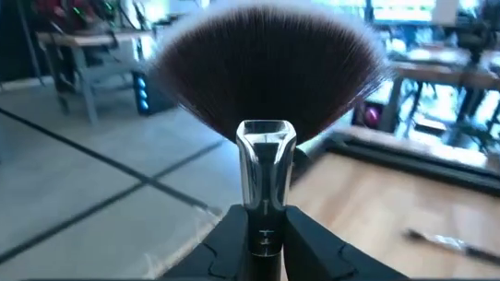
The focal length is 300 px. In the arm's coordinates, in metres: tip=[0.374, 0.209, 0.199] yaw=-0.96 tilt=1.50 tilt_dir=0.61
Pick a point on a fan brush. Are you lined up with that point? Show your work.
Fan brush: at (267, 83)
Where the gripper would land if lowered vertically: (266, 220)
Gap right in the picture ≈ 0.001 m
Gap up in the picture ≈ 0.008 m
Picture right, in the arm's axes = (cos(yaw), sin(yaw)) = (cos(-0.96), sin(-0.96)) = (0.574, -0.819)
Picture up, in the arm's axes = (-sin(yaw), cos(yaw)) = (0.819, 0.574)
Move = gap right * picture right + gap up * picture up = 0.001 * (0.574, -0.819) + 0.008 * (0.819, 0.574) = (0.007, 0.004) m
Goal = tip + move = (0.374, 0.209) + (0.007, 0.004) = (0.381, 0.213) m
Distance to move = sqrt(0.007^2 + 0.004^2) = 0.008 m
Lined up (within 0.02 m)? 0.008 < 0.02, so yes
